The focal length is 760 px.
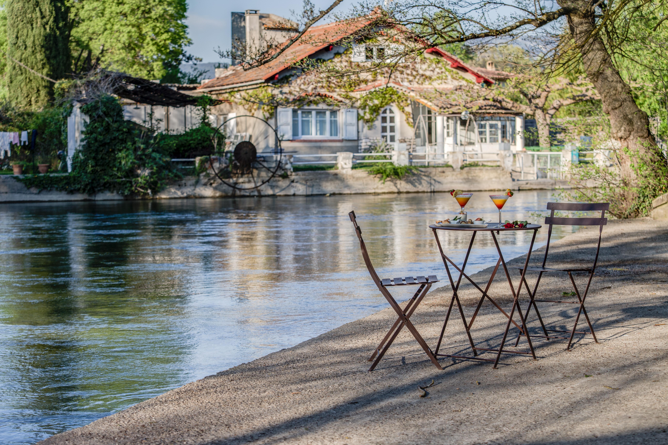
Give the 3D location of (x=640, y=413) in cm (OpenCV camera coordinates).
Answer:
(168, 105, 418)

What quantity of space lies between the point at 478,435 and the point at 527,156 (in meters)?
30.0

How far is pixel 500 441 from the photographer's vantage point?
12.6ft

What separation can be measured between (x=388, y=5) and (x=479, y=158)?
22416 mm

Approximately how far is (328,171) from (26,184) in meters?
11.2

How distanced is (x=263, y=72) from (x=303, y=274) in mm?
23230

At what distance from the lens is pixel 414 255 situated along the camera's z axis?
489 inches

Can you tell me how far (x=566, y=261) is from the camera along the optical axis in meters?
10.2

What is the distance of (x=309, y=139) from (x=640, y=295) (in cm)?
2709

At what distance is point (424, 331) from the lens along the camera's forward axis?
6.50 meters

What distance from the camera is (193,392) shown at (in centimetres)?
494

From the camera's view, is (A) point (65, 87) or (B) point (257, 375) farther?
(A) point (65, 87)

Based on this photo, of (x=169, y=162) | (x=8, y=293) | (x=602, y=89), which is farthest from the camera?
(x=169, y=162)

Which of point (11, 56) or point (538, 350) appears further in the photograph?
point (11, 56)

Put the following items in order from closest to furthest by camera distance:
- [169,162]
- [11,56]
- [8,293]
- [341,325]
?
1. [341,325]
2. [8,293]
3. [169,162]
4. [11,56]

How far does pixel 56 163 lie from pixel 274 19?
16.9 meters

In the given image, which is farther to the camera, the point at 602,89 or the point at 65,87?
the point at 65,87

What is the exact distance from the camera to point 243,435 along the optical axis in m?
4.07

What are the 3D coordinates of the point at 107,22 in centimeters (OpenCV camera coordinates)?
(-1374, -1214, 4628)

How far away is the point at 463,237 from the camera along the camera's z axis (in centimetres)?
1515

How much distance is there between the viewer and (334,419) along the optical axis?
4.30 metres

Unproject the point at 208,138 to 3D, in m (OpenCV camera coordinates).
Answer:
(-5.08, -3.41, 30.81)

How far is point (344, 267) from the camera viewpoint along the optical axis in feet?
37.7
